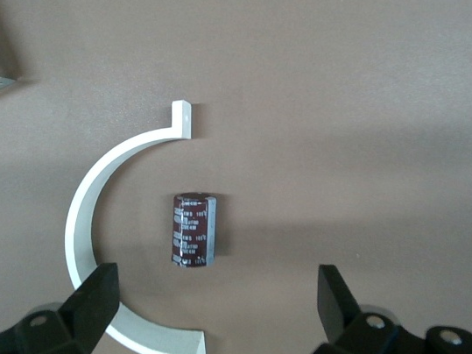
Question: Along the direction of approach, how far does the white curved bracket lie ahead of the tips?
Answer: 0.075 m

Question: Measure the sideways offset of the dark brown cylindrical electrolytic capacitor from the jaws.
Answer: Left: 0.019 m

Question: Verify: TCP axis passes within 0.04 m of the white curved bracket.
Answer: No

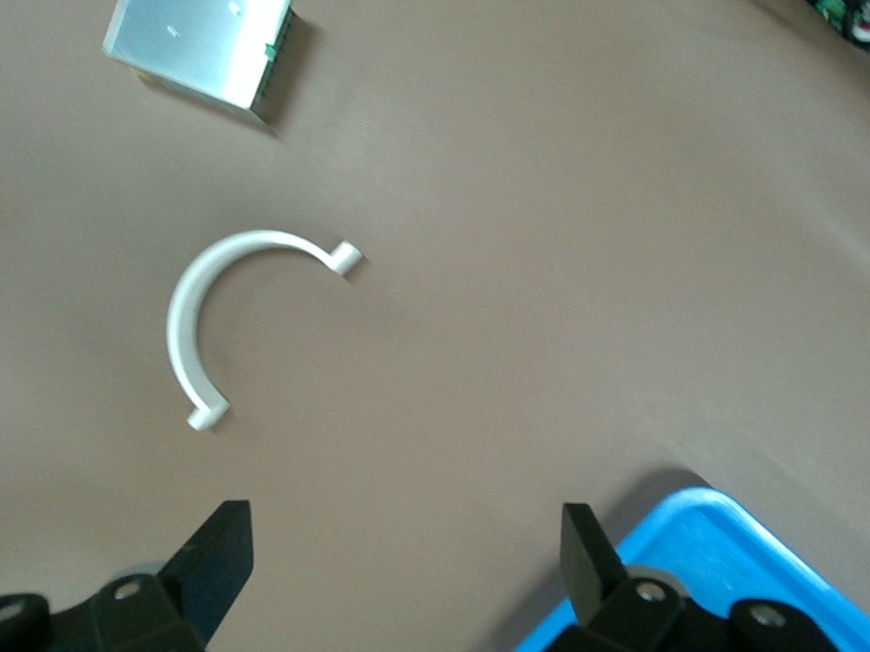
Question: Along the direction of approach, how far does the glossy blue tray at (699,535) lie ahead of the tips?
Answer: 0.236 m

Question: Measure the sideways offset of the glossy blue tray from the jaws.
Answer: Right: 0.214 m

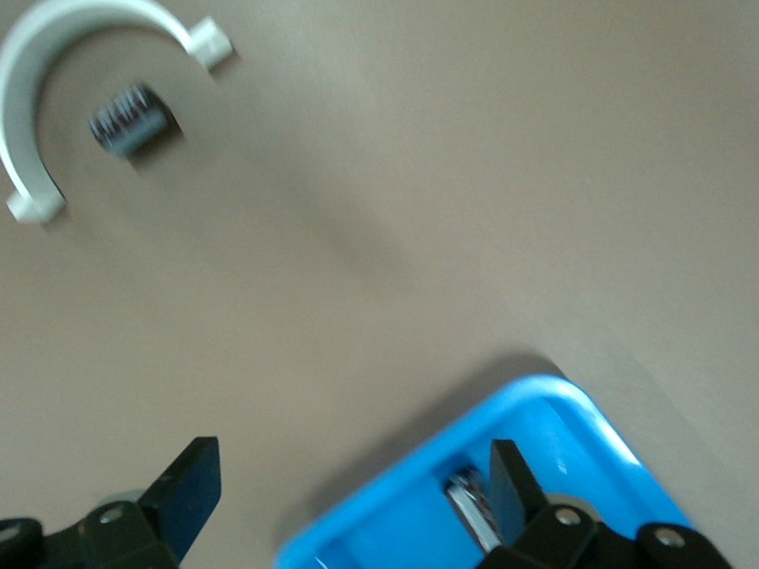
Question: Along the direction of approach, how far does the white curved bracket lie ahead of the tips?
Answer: 0.172 m

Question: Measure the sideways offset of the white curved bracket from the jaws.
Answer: Left: 0.219 m

